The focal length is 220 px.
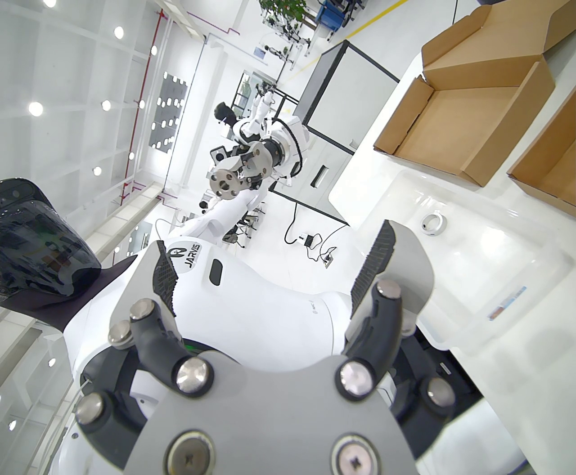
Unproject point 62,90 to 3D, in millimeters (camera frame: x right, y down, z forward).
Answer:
(-3730, -2512, 3552)

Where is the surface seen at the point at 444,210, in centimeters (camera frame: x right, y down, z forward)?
(35.5, -4.5, 42.9)

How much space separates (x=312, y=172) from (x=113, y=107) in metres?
5.934

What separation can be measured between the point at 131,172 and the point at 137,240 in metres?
1.951

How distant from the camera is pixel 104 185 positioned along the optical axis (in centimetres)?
548.7

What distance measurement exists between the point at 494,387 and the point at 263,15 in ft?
20.791

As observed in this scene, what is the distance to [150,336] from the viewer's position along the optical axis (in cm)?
7.0

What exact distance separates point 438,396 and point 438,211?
49.4 centimetres

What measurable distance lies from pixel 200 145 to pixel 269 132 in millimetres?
6070

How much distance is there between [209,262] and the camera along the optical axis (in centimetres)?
40.2

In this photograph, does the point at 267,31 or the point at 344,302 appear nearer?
the point at 344,302

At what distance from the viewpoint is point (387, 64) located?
214.2cm

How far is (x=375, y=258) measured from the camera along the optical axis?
0.094 meters

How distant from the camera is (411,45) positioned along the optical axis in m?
1.856

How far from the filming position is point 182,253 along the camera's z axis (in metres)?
0.386

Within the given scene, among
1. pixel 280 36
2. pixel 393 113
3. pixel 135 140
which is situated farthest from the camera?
pixel 135 140

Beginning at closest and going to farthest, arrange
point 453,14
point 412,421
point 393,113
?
1. point 412,421
2. point 393,113
3. point 453,14

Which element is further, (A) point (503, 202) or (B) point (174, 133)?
(B) point (174, 133)

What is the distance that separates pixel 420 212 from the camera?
1.582ft

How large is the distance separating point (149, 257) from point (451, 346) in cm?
38.8

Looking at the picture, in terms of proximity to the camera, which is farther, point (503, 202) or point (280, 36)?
point (280, 36)

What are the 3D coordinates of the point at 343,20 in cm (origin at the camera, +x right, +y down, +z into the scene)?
(121.7, -369.4, 349.7)

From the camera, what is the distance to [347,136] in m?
1.023
